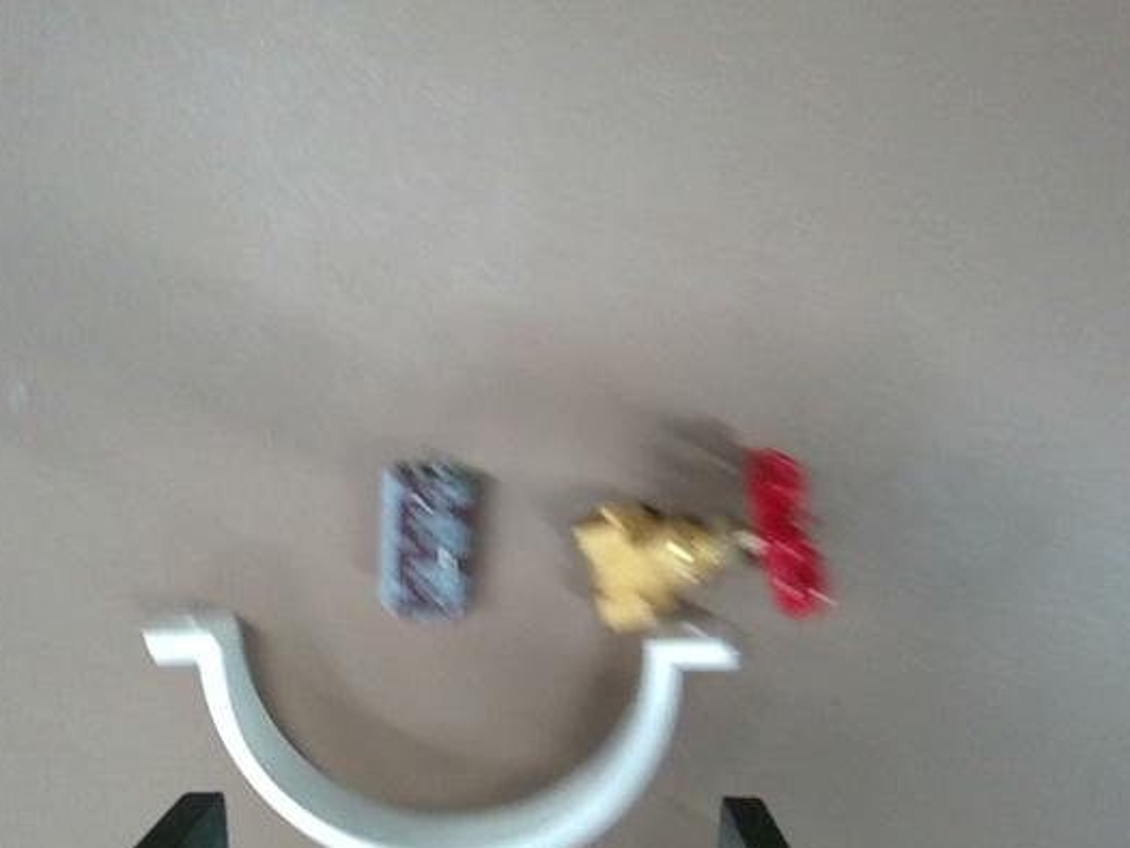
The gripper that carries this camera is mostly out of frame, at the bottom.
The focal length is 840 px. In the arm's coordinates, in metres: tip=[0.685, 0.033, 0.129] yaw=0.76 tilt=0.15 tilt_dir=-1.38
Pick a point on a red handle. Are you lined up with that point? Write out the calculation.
Red handle: pixel (786, 532)
Spot straight below the gripper: (526, 620)
Offset right in the image ≈ 0.080 m
Offset up in the image ≈ 0.040 m
Image right, in the arm's axes = (cos(yaw), sin(yaw)) = (cos(0.76), sin(0.76)) = (0.725, 0.689)
Image up, in the arm's axes = (-sin(yaw), cos(yaw)) = (-0.689, 0.725)
Move = offset right × image right + offset up × image up = 0.080 × (0.725, 0.689) + 0.040 × (-0.689, 0.725) = (0.030, 0.084) m
New position = tip + move = (0.685, 0.033) + (0.030, 0.084) = (0.715, 0.117) m
Distance to move = √(0.030² + 0.084²) = 0.089 m
Lined up (within 0.02 m)? 0.089 ≥ 0.02, so no
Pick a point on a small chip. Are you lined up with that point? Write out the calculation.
Small chip: pixel (433, 539)
Spot straight below the gripper: (526, 620)
Offset right in the image ≈ -0.026 m
Offset up in the image ≈ 0.036 m
Image right, in the arm's axes = (cos(yaw), sin(yaw)) = (cos(0.76), sin(0.76)) = (0.725, 0.689)
Image up, in the arm's axes = (-sin(yaw), cos(yaw)) = (-0.689, 0.725)
Move = offset right × image right + offset up × image up = -0.026 × (0.725, 0.689) + 0.036 × (-0.689, 0.725) = (-0.044, 0.008) m
New position = tip + move = (0.685, 0.033) + (-0.044, 0.008) = (0.641, 0.041) m
Distance to move = √((-0.044)² + 0.008²) = 0.045 m
Lined up (within 0.02 m)? 0.045 ≥ 0.02, so no
